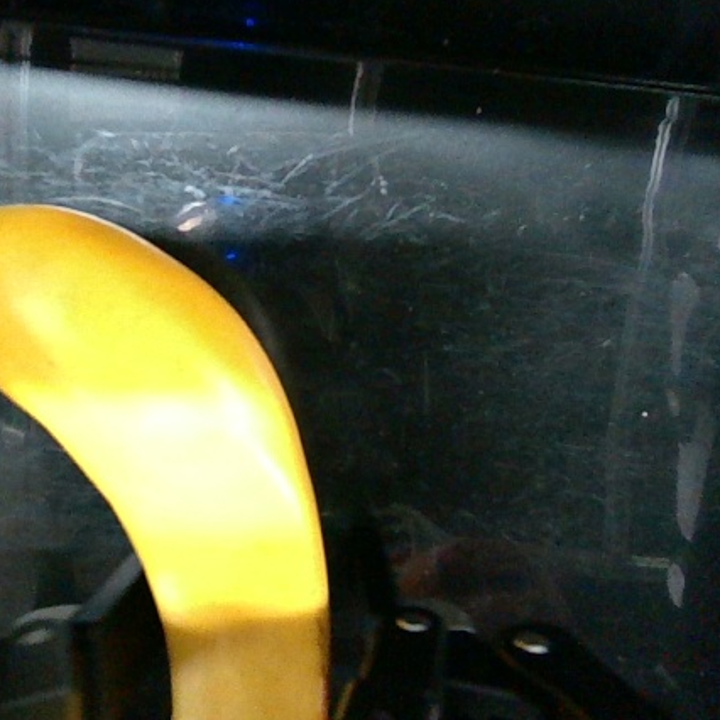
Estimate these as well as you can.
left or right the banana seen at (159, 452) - Left.
